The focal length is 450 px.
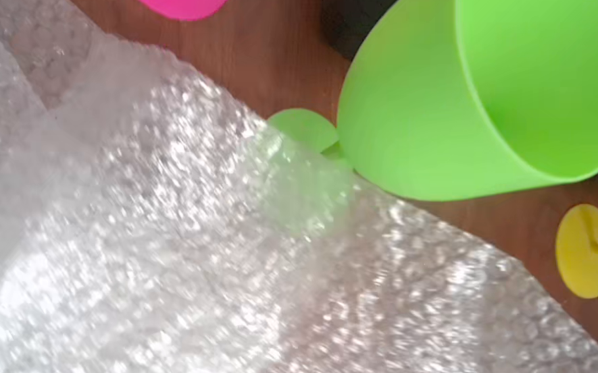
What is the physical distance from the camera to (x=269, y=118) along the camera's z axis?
11.23 inches

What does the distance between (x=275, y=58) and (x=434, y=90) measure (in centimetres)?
16.4

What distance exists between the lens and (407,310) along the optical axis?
0.905 ft

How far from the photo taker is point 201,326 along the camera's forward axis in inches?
9.00

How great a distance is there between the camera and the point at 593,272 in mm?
403

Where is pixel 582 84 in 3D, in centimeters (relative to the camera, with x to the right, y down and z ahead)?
(10.1, -3.2, 18.3)

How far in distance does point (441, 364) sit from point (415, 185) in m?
0.14

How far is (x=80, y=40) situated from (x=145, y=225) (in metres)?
0.10

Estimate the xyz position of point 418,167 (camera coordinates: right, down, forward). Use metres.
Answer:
(0.042, -0.005, 0.172)

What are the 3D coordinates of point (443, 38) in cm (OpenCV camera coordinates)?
(4.0, -3.8, 14.2)

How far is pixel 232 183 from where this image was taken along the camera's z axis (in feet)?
0.83

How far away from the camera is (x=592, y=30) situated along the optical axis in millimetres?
182

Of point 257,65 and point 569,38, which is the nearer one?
point 569,38

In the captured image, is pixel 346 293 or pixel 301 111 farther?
pixel 301 111

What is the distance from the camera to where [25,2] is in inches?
9.20

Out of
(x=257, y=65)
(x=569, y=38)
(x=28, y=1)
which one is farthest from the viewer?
(x=257, y=65)

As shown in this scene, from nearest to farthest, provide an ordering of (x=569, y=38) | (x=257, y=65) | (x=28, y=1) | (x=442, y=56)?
(x=442, y=56), (x=569, y=38), (x=28, y=1), (x=257, y=65)

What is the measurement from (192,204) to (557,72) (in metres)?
0.17

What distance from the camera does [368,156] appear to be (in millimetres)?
191

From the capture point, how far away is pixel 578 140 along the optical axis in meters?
0.17

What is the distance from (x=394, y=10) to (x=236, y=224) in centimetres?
12.8

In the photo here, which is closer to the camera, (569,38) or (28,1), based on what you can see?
(569,38)

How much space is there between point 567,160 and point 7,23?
0.25 m
